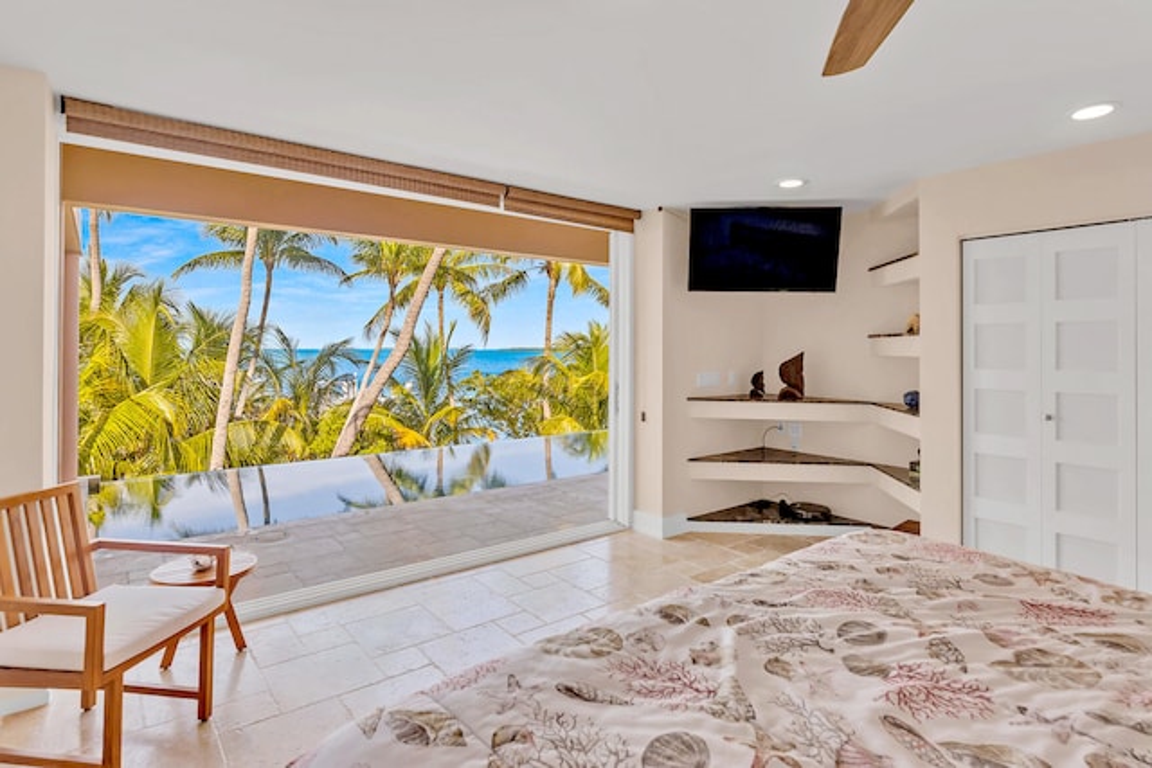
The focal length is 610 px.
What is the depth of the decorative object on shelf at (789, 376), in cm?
464.8
